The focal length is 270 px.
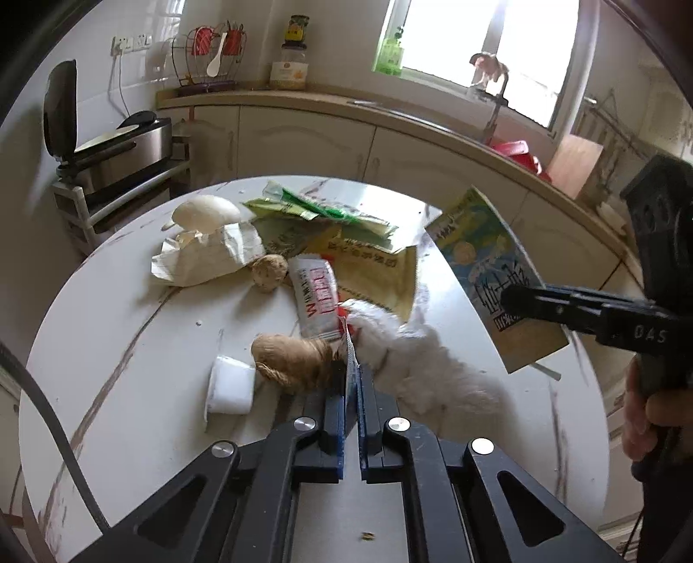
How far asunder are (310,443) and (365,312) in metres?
0.144

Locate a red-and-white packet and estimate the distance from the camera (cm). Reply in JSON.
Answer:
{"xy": [314, 301], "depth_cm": 20.7}

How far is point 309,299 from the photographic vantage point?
0.208 meters

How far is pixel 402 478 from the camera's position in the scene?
6.2cm

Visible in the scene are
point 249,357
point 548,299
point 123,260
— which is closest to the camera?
point 548,299

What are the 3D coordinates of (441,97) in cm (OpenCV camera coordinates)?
(39.1, -83.6, 84.0)

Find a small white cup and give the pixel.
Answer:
(230, 387)

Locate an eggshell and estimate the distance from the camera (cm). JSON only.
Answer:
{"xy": [206, 212], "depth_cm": 23.4}

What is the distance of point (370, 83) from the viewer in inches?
34.53

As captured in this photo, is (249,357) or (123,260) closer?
(249,357)

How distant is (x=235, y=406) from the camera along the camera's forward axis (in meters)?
0.134

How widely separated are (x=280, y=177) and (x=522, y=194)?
58.7 centimetres

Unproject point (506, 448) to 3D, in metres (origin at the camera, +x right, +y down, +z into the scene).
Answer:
(0.118, 0.106, 0.155)

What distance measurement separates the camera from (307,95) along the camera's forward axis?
0.661 m

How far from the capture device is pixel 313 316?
199 mm

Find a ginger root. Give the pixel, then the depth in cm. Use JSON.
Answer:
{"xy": [295, 357], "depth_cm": 13.8}

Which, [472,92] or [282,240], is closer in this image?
[282,240]

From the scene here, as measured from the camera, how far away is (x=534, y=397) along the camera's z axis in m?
0.189

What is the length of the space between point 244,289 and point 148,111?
2.500ft

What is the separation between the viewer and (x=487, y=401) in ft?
0.593

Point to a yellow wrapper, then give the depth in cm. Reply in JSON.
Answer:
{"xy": [373, 268], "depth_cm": 24.3}

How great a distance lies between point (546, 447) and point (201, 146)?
41.57 inches

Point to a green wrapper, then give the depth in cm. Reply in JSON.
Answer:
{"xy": [321, 212], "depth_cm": 25.4}
